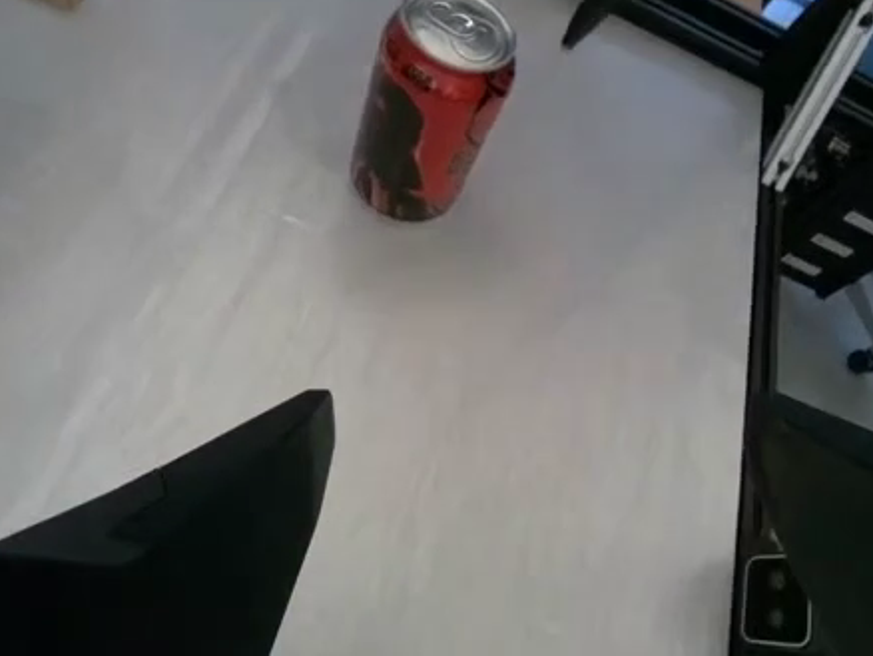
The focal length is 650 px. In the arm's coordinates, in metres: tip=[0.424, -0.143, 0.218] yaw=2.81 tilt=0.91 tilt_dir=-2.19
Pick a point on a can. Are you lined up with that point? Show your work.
Can: pixel (443, 70)
Spot straight below the gripper: (335, 572)
Error right in the picture ≈ 0.008 m
Error up in the picture ≈ 0.196 m
Picture right, in the arm's axes = (cos(yaw), sin(yaw)) = (cos(2.81), sin(2.81)) = (-0.946, 0.326)
Picture up, in the arm's axes = (-sin(yaw), cos(yaw)) = (-0.326, -0.946)
Move = error right × picture right + error up × picture up = 0.008 × (-0.946, 0.326) + 0.196 × (-0.326, -0.946) = (-0.071, -0.183) m
Goal = tip + move = (0.424, -0.143) + (-0.071, -0.183) = (0.353, -0.326) m
Length of the move = √((-0.071)² + (-0.183)²) = 0.196 m
Lined up (within 0.02 m)? 0.196 ≥ 0.02, so no
